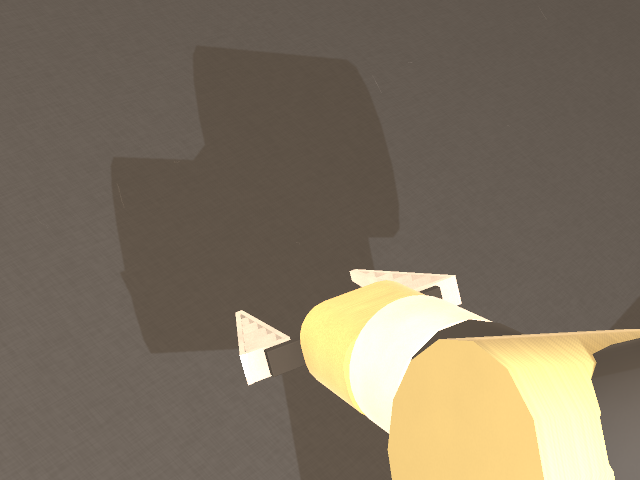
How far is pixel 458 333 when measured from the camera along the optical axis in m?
0.468

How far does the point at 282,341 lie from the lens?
1.925 feet

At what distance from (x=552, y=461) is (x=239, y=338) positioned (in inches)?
10.74

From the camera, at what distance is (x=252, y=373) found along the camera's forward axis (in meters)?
0.584

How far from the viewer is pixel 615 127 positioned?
4.032 ft

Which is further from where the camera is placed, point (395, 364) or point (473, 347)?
point (395, 364)

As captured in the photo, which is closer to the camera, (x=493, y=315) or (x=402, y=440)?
(x=402, y=440)

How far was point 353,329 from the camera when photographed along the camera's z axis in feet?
1.755

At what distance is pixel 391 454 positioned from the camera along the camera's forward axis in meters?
0.433

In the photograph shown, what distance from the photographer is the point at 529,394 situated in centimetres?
37.2

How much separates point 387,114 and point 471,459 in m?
0.712

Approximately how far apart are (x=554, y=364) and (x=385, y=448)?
0.426 m

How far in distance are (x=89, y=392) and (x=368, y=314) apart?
0.260 m

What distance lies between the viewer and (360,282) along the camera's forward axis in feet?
2.221

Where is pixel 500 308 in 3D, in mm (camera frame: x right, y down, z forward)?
(148, 56, 950)

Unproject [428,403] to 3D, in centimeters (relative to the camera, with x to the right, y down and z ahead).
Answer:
(3.9, 5.8, 41.3)

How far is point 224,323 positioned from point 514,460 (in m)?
0.465

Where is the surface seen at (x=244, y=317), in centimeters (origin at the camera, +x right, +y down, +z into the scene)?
(-4.3, 4.4, 65.5)

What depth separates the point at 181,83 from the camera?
987mm

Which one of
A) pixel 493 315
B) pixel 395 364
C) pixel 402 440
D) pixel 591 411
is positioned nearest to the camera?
pixel 591 411

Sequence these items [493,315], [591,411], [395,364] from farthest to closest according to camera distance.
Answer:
[493,315] → [395,364] → [591,411]

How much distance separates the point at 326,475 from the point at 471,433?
1.262 feet
